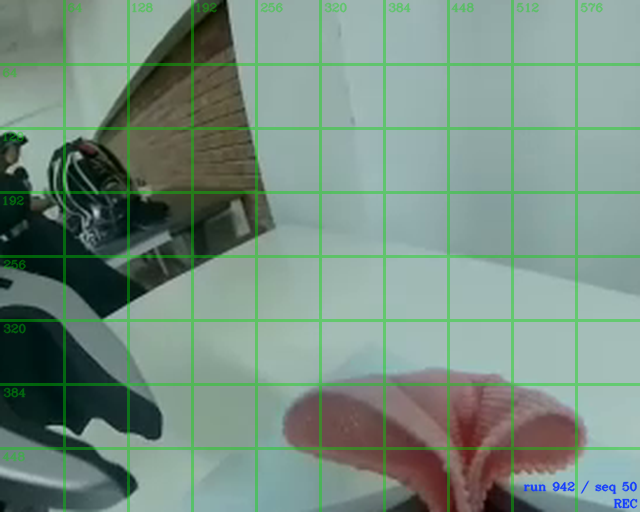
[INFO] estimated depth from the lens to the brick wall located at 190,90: 167.0 cm
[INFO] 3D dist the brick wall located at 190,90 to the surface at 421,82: 135.9 cm
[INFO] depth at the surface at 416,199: 69.7 cm
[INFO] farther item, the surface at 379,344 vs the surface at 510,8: the surface at 510,8
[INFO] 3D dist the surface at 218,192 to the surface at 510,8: 137.1 cm
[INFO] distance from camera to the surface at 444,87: 62.6 cm
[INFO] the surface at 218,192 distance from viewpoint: 163.6 cm
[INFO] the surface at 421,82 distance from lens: 64.1 cm
